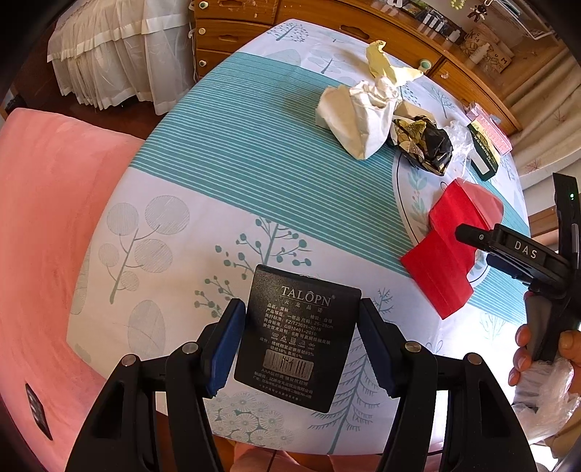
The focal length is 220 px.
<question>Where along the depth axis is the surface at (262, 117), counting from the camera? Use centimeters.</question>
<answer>About 19.9 centimeters from the camera.</answer>
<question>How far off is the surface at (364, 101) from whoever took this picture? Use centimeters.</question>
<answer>Roughly 15.2 centimeters from the viewpoint.</answer>
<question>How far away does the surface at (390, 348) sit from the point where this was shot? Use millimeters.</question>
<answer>The surface at (390, 348) sits about 73 millimeters away.</answer>
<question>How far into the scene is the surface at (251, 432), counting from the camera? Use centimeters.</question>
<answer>13.0 centimeters.</answer>
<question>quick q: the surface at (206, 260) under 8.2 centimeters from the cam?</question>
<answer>no</answer>
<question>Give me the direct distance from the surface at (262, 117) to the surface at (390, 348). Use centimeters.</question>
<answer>22.4 centimeters</answer>
